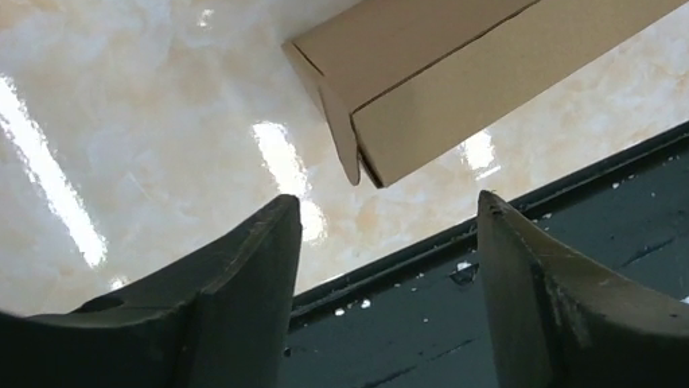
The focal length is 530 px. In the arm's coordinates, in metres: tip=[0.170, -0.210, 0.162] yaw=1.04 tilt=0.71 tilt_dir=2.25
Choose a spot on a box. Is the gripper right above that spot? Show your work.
Box: pixel (432, 58)
Spot straight below the gripper: (310, 119)
Offset right in the picture ≈ 0.021 m
Offset up in the picture ≈ 0.040 m
Picture right, in the arm's axes = (cos(yaw), sin(yaw)) = (cos(1.04), sin(1.04)) = (0.506, 0.862)
Picture up, in the arm's axes = (-sin(yaw), cos(yaw)) = (-0.862, 0.506)
Move = offset right × picture right + offset up × picture up = 0.021 × (0.506, 0.862) + 0.040 × (-0.862, 0.506) = (-0.024, 0.038) m
Target = tip + move = (0.170, -0.210) + (-0.024, 0.038) = (0.146, -0.172) m
Length of the move = √((-0.024)² + 0.038²) = 0.045 m
Lined up (within 0.02 m)? 0.045 ≥ 0.02, so no
